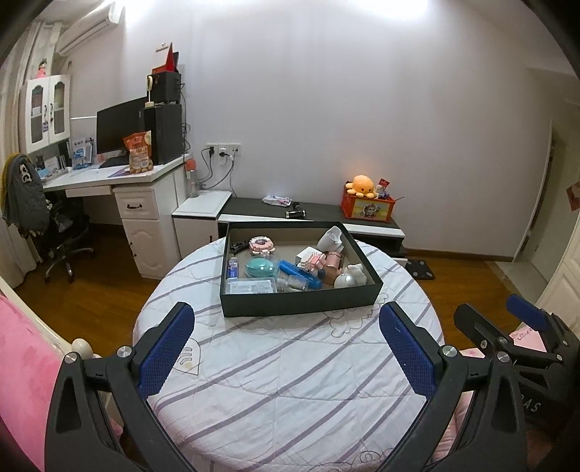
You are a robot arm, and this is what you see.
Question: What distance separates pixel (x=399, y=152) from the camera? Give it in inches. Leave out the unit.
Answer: 53.9

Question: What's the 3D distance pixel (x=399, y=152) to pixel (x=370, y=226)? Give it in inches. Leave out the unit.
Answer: 23.9

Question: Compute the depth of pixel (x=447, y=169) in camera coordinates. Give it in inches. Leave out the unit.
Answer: 54.7

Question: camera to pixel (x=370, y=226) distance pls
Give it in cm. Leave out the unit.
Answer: 135.6

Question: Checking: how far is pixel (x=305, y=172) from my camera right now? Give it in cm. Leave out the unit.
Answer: 149.1

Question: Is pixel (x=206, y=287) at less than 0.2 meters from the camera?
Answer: No.

